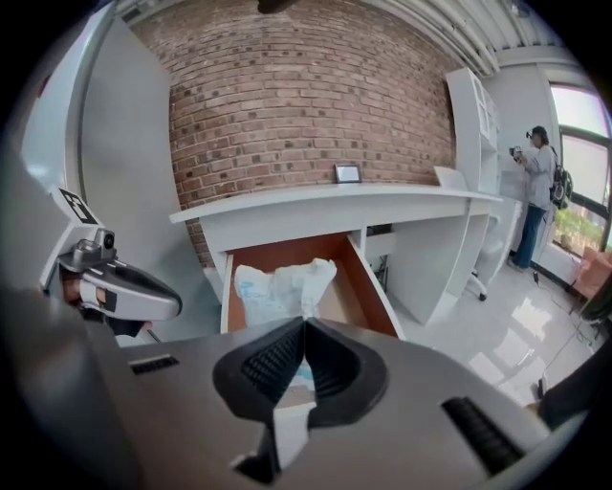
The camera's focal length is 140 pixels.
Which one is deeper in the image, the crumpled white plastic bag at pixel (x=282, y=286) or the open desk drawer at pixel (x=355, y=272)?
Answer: open desk drawer
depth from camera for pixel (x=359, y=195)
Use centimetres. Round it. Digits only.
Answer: 26
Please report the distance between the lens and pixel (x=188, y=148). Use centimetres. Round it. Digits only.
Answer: 54
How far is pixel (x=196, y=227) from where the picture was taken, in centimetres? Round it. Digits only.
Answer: 70
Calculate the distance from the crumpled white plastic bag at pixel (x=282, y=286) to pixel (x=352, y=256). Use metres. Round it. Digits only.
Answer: 0.26
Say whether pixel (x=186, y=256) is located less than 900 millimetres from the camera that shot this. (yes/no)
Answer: Yes
